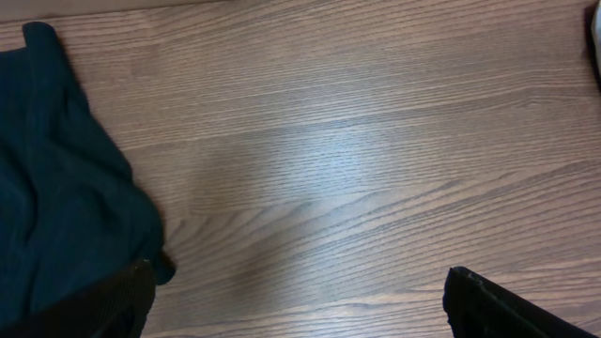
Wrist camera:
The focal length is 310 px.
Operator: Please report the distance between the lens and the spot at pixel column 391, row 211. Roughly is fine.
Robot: 37 cm
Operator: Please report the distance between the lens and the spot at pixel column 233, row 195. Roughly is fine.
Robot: 36 cm
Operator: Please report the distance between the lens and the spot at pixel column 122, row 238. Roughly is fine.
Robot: 32 cm
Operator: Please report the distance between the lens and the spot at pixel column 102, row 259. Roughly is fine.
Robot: 31 cm
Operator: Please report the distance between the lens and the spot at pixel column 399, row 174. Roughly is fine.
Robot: 37 cm
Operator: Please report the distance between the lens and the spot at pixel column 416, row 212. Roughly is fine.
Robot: 37 cm
